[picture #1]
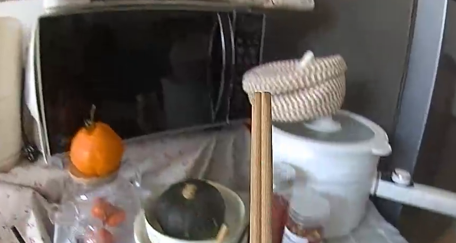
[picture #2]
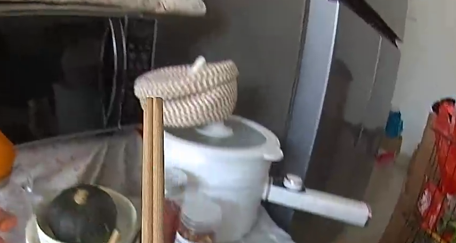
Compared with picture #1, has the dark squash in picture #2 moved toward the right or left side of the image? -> left
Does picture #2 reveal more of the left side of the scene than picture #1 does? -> no
